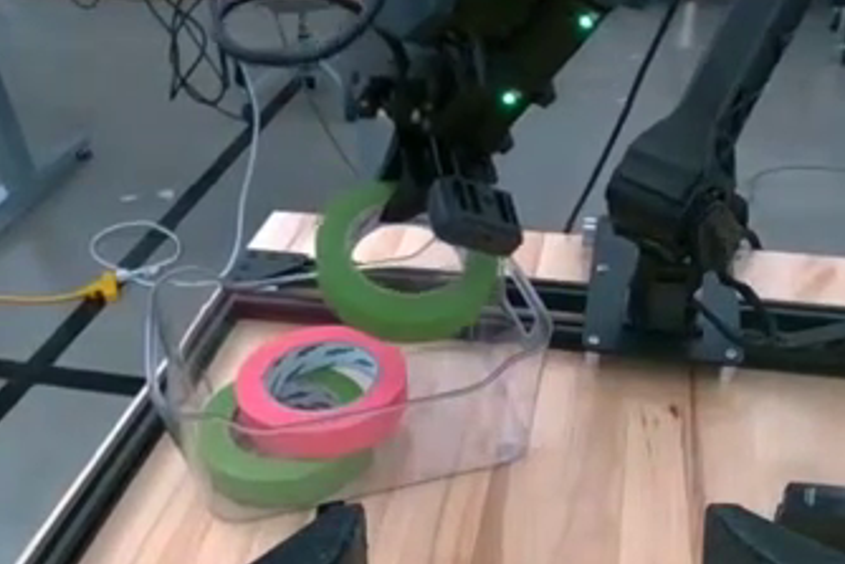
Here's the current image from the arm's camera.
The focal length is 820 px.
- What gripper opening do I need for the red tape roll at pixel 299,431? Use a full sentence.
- To fit around the red tape roll at pixel 299,431, the fingers should spread 0.117 m.
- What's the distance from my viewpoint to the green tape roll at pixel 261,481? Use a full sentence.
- The camera is separated from the green tape roll at pixel 261,481 by 0.541 m.
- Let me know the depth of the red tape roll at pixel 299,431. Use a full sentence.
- The red tape roll at pixel 299,431 lies at roughly 0.521 m from the camera.
